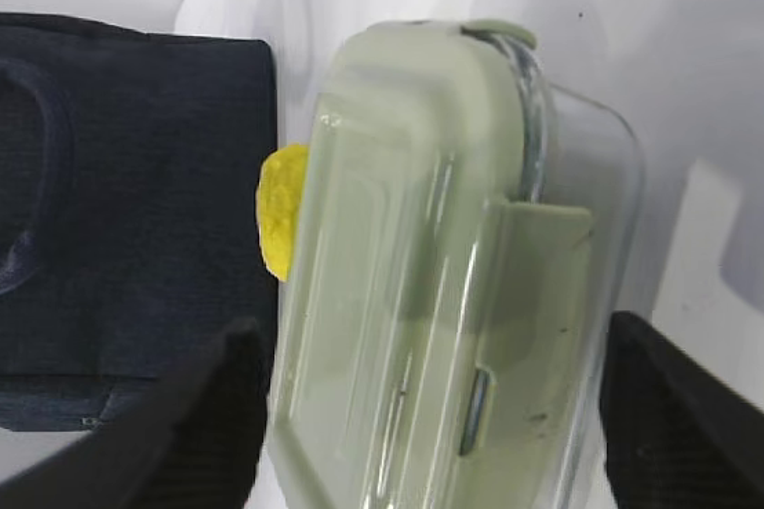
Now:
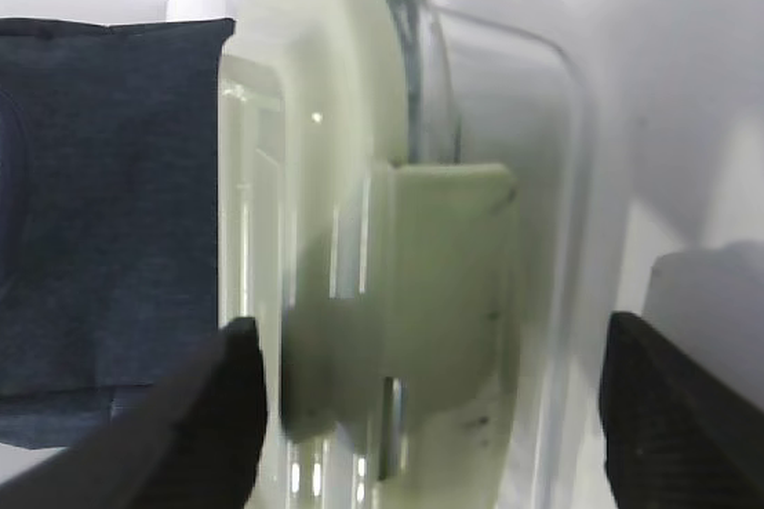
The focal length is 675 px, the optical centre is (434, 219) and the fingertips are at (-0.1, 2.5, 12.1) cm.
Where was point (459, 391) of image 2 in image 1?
[530, 389]
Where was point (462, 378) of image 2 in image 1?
[533, 379]
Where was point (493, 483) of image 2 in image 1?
[540, 473]
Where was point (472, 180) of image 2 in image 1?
[566, 218]
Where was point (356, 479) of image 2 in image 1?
[439, 451]
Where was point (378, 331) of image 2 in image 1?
[477, 332]
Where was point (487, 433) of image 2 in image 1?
[545, 428]
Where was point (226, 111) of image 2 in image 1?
[321, 140]
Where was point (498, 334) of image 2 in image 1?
[565, 346]
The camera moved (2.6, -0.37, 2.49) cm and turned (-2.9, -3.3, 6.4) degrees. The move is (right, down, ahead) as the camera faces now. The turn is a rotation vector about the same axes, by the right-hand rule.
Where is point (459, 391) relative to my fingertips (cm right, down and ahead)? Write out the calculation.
Same point in image 1: (530, 389)
Lens distortion: small
With the camera's turn undone = (530, 389) rotated by (2.9, 3.3, -6.4) degrees = (585, 341)
Disparity in x = 585 - 459 = 126 px
Pixels from centre = 585 - 434 = 151 px
Depth = (focal length · move right - pixels from centre · move ahead) / disparity = (675 · 2.6 - 151 · 2.49) / 126 = (1755 - 375.99) / 126 = 1379.01 / 126 = 10.9 cm
Right of the camera = (x - centre x) · depth / focal length = (459 - 434) · 10.9 / 675 = 0.4 cm
Down from the camera = (y - centre y) · depth / focal length = (391 - 219) · 10.9 / 675 = 2.8 cm
From the fingertips = (right, down, depth) - fingertips = (0.4, 2.8, 10.9) - (-0.1, 2.5, 12.1) = (0.5, 0.3, -1.2) cm
If I closed now, would that point be between the fingertips? yes
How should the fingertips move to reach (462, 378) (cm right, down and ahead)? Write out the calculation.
Same point in image 1: (533, 379)
Lens distortion: small
With the camera's turn undone = (533, 379) rotated by (2.9, 3.3, -6.4) degrees = (587, 331)
Disparity in x = 587 - 462 = 125 px
Pixels from centre = 587 - 434 = 153 px
Depth = (focal length · move right - pixels from centre · move ahead) / disparity = (675 · 2.6 - 153 · 2.49) / 125 = (1755 - 380.97) / 125 = 1374.03 / 125 = 11.0 cm
Right of the camera = (x - centre x) · depth / focal length = (462 - 434) · 11.0 / 675 = 0.5 cm
Down from the camera = (y - centre y) · depth / focal length = (378 - 219) · 11.0 / 675 = 2.6 cm
From the fingertips = (right, down, depth) - fingertips = (0.5, 2.6, 11.0) - (-0.1, 2.5, 12.1) = (0.6, 0.1, -1.1) cm
If I closed now, would that point be between the fingertips? yes
